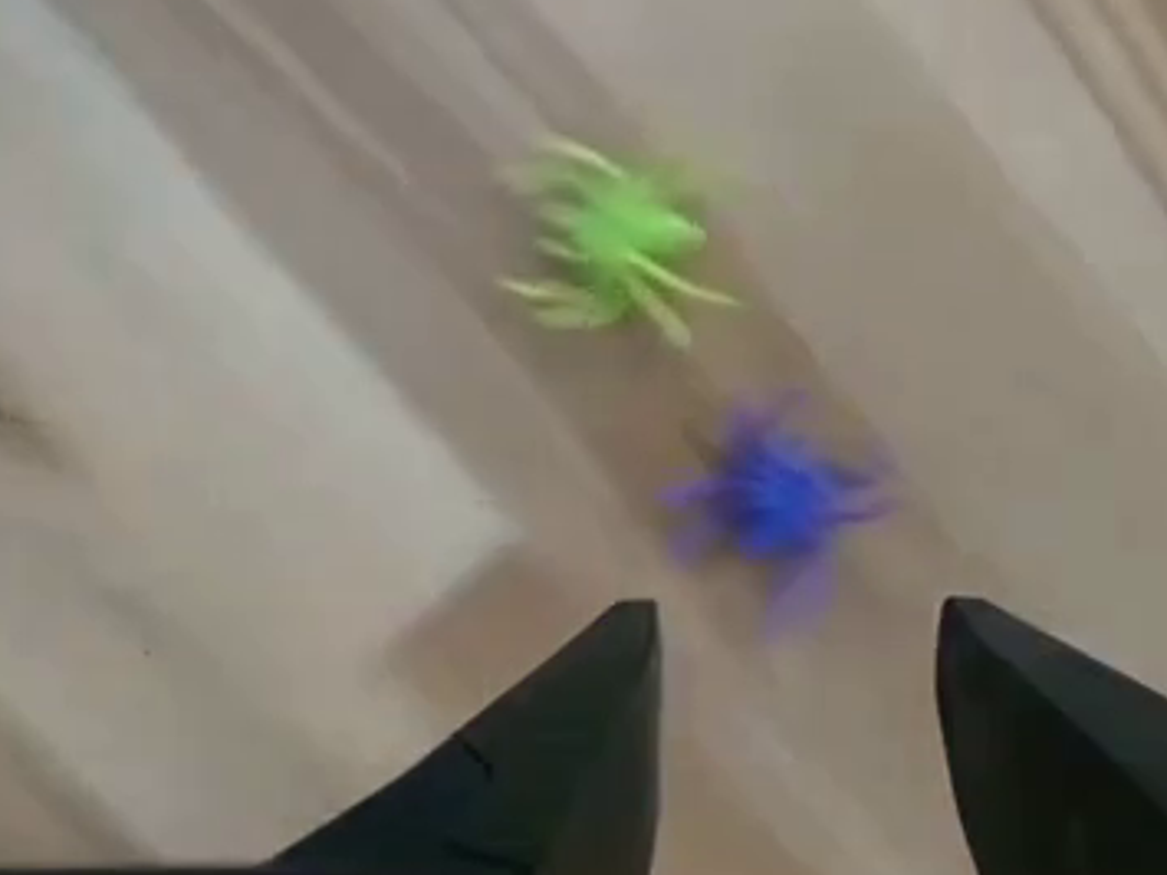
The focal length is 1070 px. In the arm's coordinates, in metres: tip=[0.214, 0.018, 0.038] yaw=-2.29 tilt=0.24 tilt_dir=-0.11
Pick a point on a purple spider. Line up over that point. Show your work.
Purple spider: at (774, 495)
Going straight down, the gripper lands at: (828, 533)
Gap right in the image ≈ -0.008 m
Gap up in the image ≈ 0.006 m
Image right, in the arm's axes = (cos(yaw), sin(yaw)) = (cos(-2.29), sin(-2.29)) = (-0.659, -0.752)
Image up, in the arm's axes = (-sin(yaw), cos(yaw)) = (0.752, -0.659)
Move = gap right × image right + gap up × image up = -0.008 × (-0.659, -0.752) + 0.006 × (0.752, -0.659) = (0.010, 0.002) m
Goal = tip + move = (0.214, 0.018) + (0.010, 0.002) = (0.224, 0.020) m
Length of the move = √(0.010² + 0.002²) = 0.010 m
Lined up before the move (within 0.02 m)? 0.010 < 0.02, so yes
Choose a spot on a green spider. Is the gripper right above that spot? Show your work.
Green spider: at (613, 231)
Going straight down, the gripper lands at: (828, 533)
Gap right in the image ≈ -0.032 m
Gap up in the image ≈ 0.044 m
Image right, in the arm's axes = (cos(yaw), sin(yaw)) = (cos(-2.29), sin(-2.29)) = (-0.659, -0.752)
Image up, in the arm's axes = (-sin(yaw), cos(yaw)) = (0.752, -0.659)
Move = gap right × image right + gap up × image up = -0.032 × (-0.659, -0.752) + 0.044 × (0.752, -0.659) = (0.054, -0.005) m
Goal = tip + move = (0.214, 0.018) + (0.054, -0.005) = (0.268, 0.013) m
Length of the move = √(0.054² + (-0.005)²) = 0.054 m
Lined up (within 0.02 m)? 0.054 ≥ 0.02, so no
